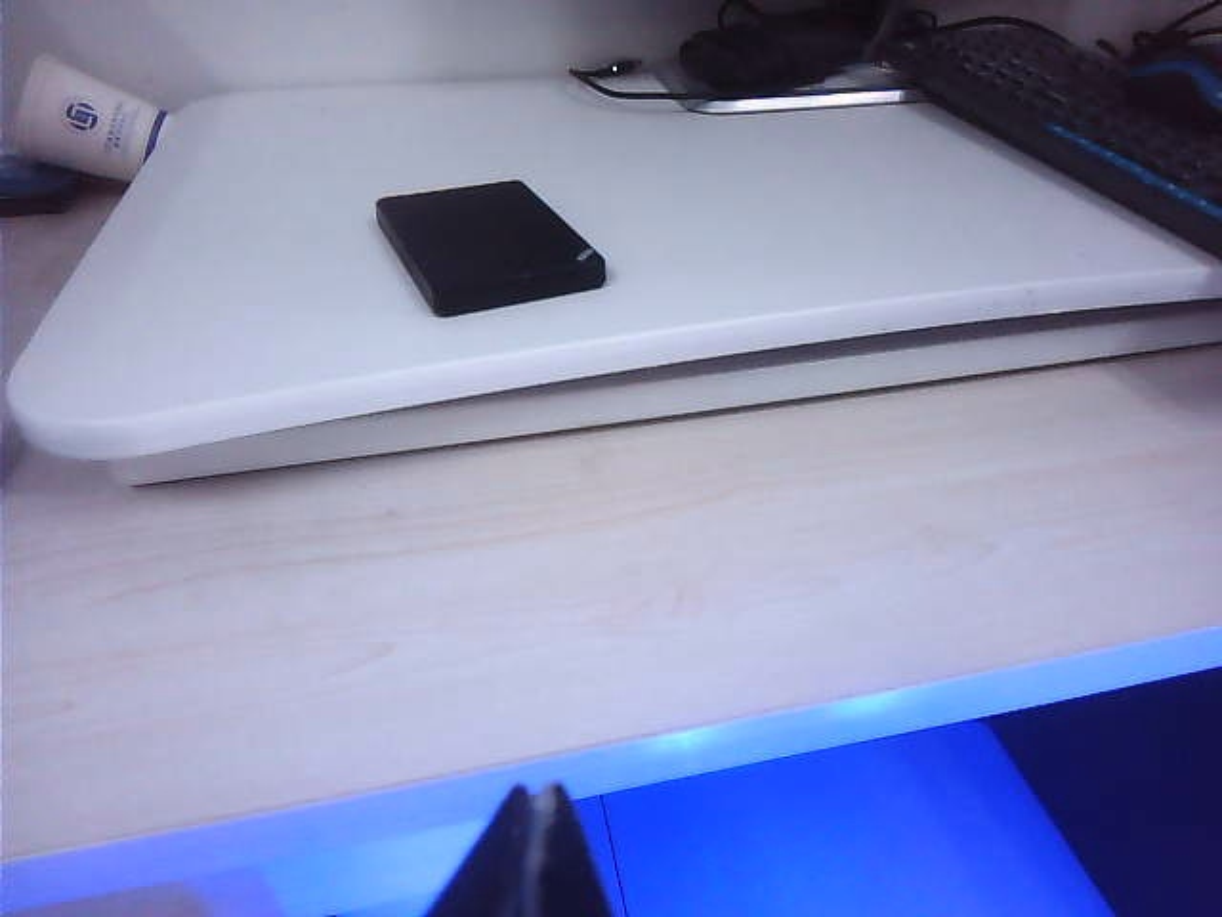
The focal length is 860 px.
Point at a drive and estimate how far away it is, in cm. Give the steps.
Pixel: (489, 247)
Edges: (399, 260), (572, 229)
Apparent size = √((572 − 399)² + (260 − 229)²) = 176 px
True size ≈ 8.2 cm
Distance from the camera = focal length × true size / apparent size = 860 × 8.2 / 176 = 40.1 cm
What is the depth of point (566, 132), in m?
0.58
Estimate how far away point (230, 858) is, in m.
0.26
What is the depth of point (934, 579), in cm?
32.8
